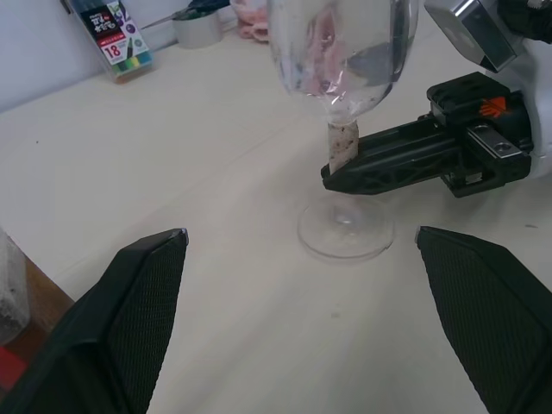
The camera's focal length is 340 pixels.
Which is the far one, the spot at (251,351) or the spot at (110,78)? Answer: spot at (110,78)
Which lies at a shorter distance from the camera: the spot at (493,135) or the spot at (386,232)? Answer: spot at (493,135)
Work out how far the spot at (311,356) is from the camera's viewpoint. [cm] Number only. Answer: 17.8
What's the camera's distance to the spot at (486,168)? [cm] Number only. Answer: 17.0
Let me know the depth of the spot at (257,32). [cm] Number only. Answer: 55.4
